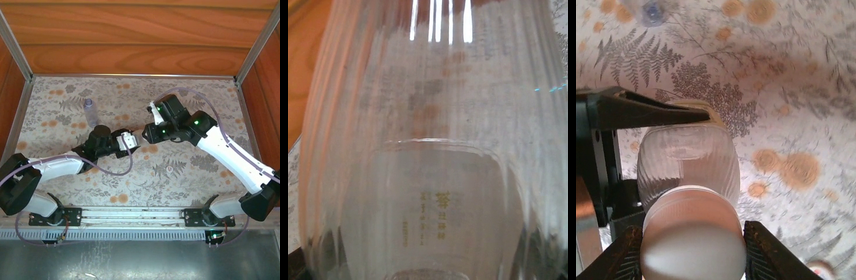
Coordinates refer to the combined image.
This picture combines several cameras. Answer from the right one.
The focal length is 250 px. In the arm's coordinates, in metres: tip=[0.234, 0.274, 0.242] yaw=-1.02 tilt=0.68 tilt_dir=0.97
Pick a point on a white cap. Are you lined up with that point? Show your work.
White cap: at (693, 246)
Where the gripper would land, going straight down: (692, 235)
Gap right in the picture ≈ 0.003 m
Gap up in the picture ≈ -0.003 m
Picture right, in the arm's axes = (cos(yaw), sin(yaw)) = (cos(-1.02), sin(-1.02)) = (0.523, -0.852)
Picture up, in the arm's axes = (-sin(yaw), cos(yaw)) = (0.852, 0.523)
Move = gap right × picture right + gap up × picture up = 0.003 × (0.523, -0.852) + (-0.003) × (0.852, 0.523) = (-0.001, -0.004) m
New position = tip + move = (0.234, 0.274) + (-0.001, -0.004) = (0.233, 0.270) m
Length of the move = √((-0.001)² + (-0.004)²) = 0.004 m
Lined up (within 0.02 m)? 0.004 < 0.02, so yes
